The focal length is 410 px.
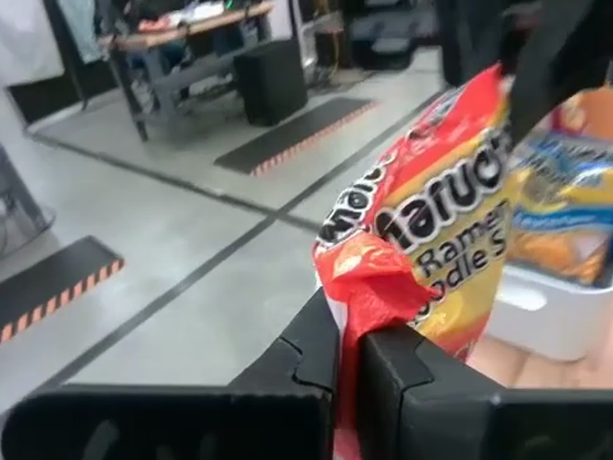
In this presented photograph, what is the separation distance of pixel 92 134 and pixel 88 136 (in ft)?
0.158

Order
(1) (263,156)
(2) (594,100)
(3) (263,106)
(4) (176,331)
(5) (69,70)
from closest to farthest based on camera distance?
(2) (594,100) → (4) (176,331) → (1) (263,156) → (3) (263,106) → (5) (69,70)

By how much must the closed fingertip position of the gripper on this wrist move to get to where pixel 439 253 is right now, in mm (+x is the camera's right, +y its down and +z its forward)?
(28, -13, 7)

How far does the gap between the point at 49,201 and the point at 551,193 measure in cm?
321.5

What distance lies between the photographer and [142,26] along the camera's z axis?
3167 millimetres

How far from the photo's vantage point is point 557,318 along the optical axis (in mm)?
287

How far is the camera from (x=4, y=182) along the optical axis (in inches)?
98.11

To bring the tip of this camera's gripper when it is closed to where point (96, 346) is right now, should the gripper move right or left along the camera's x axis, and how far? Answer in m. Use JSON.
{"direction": "left", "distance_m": 0.841}

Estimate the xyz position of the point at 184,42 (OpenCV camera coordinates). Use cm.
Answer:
(-94.8, -145.3, 320.4)

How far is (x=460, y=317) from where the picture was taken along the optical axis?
0.398ft

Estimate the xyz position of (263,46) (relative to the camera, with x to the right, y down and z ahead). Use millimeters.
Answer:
(-346, -1481, 3345)

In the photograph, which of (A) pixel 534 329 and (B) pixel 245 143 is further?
(B) pixel 245 143

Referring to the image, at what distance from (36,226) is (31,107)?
108.19 inches

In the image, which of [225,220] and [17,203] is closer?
[225,220]

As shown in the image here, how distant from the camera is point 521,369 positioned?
312 millimetres

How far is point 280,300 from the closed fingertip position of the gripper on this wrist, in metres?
1.588

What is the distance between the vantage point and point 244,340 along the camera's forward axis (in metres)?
1.523

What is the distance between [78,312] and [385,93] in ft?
9.788

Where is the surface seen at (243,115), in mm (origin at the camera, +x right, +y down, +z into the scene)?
(-578, -1042, 3781)

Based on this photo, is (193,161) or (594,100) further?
(193,161)

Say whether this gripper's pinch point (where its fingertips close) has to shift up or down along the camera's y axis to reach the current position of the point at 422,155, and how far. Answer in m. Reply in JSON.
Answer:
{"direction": "up", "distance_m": 0.041}

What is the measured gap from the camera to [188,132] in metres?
3.641

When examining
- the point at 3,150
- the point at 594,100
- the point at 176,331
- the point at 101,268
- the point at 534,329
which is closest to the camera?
the point at 534,329

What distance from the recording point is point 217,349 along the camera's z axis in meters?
1.509

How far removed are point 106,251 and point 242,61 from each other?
1.859 metres

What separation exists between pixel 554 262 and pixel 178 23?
3.325 m

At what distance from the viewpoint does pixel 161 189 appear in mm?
2749
